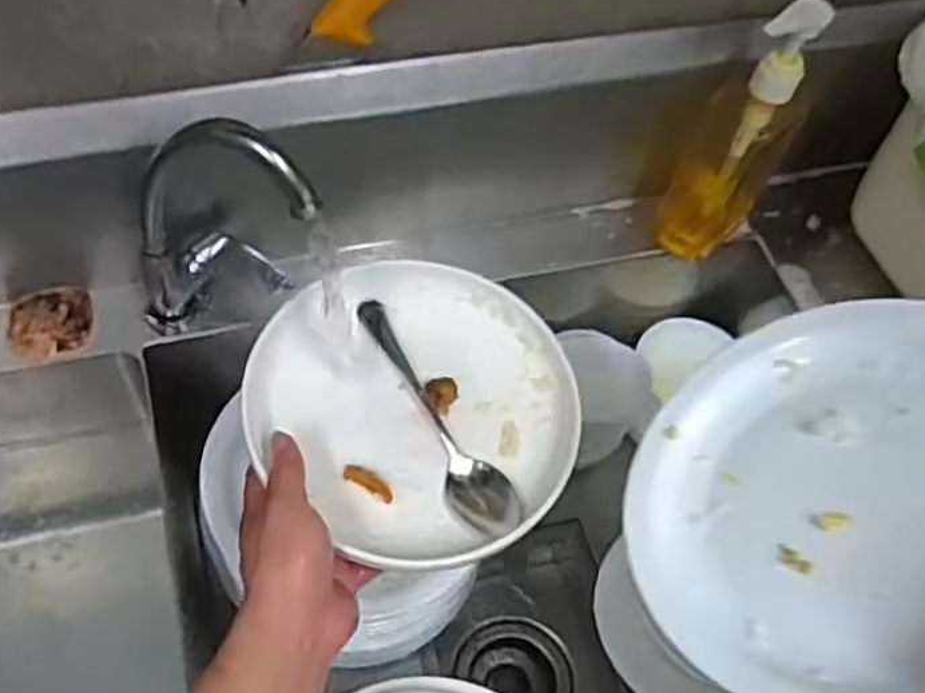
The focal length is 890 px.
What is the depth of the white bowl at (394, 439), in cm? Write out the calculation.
Edge pixels: (242, 416), (582, 416)
Physical size ~ 23.2 cm
Size in pixels = 582 - 242 = 340 px
Distance = focal length * physical size / size in pixels = 890 * 23.2 / 340 = 60.7 cm
